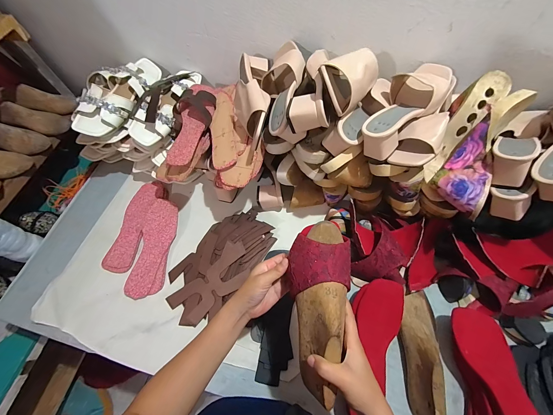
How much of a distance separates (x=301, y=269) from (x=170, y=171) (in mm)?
400

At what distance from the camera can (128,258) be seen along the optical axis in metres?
0.604

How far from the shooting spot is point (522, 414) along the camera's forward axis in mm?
375

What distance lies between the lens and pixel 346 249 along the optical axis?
0.355 meters

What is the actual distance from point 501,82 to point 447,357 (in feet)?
1.786

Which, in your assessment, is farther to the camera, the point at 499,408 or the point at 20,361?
the point at 20,361

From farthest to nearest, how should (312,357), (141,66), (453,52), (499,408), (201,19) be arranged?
(141,66) > (201,19) > (453,52) > (499,408) > (312,357)

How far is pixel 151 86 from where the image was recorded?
64.3cm

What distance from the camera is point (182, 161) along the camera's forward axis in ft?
1.737

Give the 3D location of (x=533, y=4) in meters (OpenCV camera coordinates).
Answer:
(0.410, -0.325, 0.392)

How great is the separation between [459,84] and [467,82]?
0.040ft

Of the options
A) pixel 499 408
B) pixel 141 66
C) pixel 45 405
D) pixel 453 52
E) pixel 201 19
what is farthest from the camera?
pixel 45 405

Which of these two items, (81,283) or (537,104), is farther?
(81,283)

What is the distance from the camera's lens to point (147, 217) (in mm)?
643

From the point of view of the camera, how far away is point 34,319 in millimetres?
555

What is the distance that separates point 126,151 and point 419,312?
2.611ft

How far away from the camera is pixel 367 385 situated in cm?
29.0

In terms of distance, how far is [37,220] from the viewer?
80.6 cm

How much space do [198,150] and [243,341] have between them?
0.433m

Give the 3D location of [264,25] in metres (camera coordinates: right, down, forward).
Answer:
(-0.026, -0.393, 0.530)

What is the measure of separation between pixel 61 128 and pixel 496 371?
4.127 feet

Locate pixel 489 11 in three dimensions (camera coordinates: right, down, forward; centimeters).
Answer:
(35.7, -33.0, 41.2)

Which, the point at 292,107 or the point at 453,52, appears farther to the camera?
the point at 453,52
